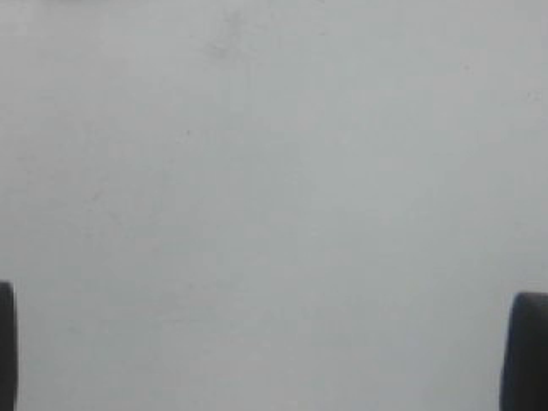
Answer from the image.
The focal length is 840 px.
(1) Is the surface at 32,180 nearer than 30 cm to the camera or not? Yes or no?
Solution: no
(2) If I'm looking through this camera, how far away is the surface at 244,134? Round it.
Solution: 45 cm
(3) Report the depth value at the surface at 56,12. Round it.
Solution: 51 cm
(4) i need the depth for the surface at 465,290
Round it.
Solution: 40 cm
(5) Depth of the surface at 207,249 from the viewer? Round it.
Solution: 41 cm
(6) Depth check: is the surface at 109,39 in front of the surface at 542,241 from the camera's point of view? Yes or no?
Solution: no
